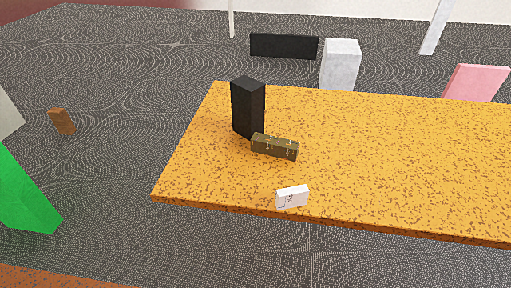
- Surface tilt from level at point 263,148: 90°
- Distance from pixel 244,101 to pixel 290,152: 0.182 m
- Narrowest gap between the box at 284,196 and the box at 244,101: 0.226 m
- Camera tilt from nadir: 49°
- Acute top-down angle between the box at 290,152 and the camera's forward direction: 71°
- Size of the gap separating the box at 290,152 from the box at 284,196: 0.119 m
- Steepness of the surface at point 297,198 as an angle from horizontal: 90°
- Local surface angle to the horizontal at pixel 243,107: 90°
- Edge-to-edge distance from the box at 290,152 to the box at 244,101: 0.010 m
